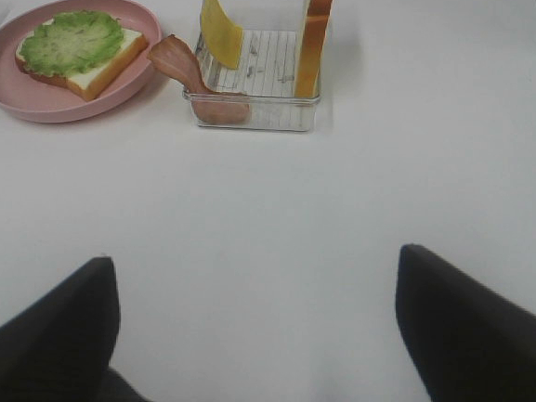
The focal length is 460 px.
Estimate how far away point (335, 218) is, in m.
0.403
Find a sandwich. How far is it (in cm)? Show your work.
Position in the image: (77, 51)
Endpoints: (45, 82), (110, 17)
Size in pixels = sqrt((110 - 45)**2 + (82 - 17)**2) = 92 px
Physical size ~ 11.2 cm
Depth = focal length * physical size / size in pixels = 460 * 11.2 / 92 = 56.0 cm
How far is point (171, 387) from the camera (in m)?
0.322
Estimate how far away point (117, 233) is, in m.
0.402
